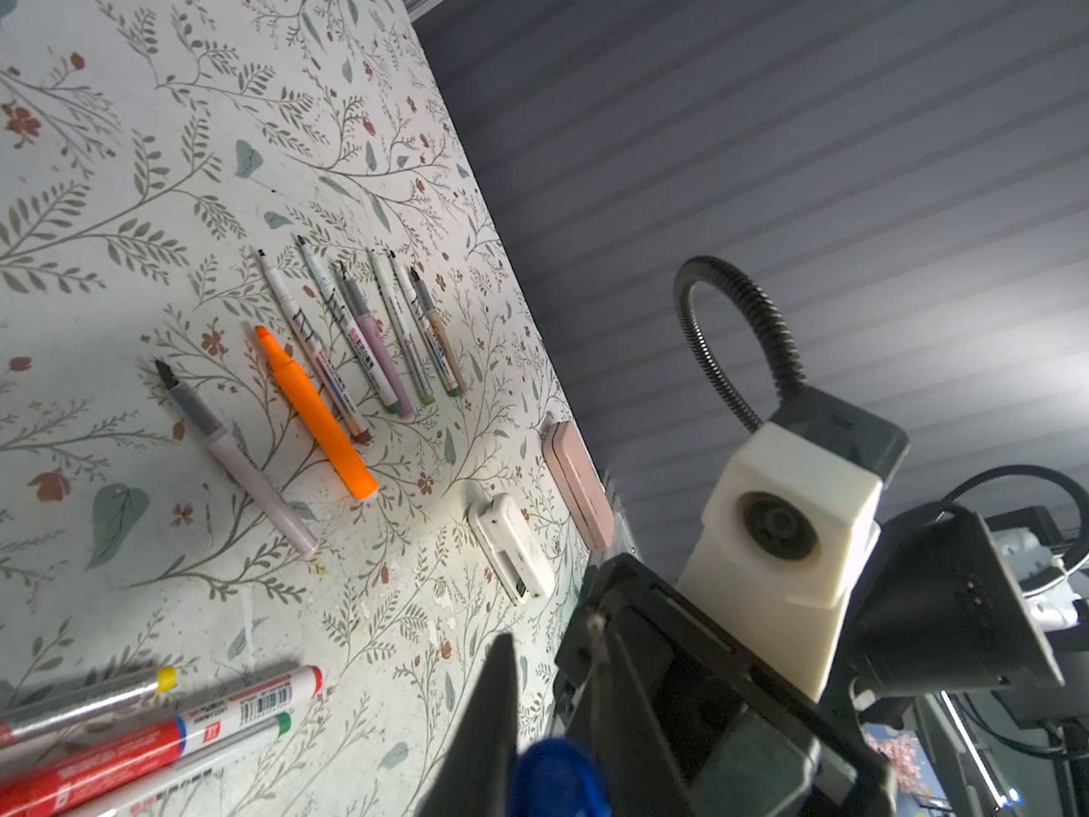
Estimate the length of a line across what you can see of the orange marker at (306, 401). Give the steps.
Real span ≈ 11.9 cm
Endpoints: (257, 327), (370, 496)
Span in pixels = sqrt((370 - 257)^2 + (496 - 327)^2) = 203 px
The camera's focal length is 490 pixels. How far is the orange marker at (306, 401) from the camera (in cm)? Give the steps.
Depth = focal length * real span / span in pixels = 490 * 11.9 / 203 = 28.7 cm
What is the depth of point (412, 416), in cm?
40.9
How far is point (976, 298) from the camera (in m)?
0.639
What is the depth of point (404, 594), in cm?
34.5
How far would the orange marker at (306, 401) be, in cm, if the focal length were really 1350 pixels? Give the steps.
Depth = focal length * real span / span in pixels = 1350 * 11.9 / 203 = 79.1 cm
